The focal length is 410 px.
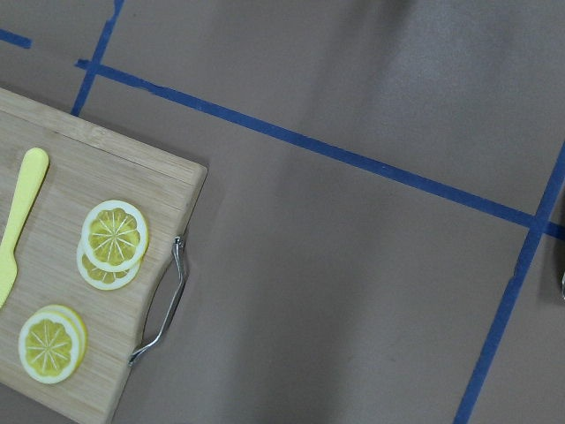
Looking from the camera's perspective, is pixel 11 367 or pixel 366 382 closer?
pixel 366 382

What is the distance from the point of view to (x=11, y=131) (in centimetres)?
36.7

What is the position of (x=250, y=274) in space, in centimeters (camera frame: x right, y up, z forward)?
(-2.8, -5.3, 34.2)

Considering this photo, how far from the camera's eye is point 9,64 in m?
0.389

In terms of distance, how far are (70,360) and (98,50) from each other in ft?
0.902

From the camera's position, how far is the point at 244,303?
0.342m

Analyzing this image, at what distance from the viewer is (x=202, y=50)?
359 mm

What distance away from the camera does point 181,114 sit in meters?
0.359

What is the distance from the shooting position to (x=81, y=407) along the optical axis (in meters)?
0.344

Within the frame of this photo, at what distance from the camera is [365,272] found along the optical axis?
12.91 inches

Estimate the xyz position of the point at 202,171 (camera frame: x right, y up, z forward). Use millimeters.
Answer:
(-68, 33, 342)

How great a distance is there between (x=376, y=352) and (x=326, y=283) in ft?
0.220

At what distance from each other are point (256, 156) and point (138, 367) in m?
0.209

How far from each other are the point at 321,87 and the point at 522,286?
221mm

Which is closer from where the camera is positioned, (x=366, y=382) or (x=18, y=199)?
(x=366, y=382)

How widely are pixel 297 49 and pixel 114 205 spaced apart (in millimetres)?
202

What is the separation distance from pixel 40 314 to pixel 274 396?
20.9 centimetres

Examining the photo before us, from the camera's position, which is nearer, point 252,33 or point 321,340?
point 321,340

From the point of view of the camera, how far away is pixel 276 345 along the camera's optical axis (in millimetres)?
336

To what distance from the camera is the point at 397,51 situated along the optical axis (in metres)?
0.333

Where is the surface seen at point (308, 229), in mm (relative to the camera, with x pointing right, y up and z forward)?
(21, -15, 337)
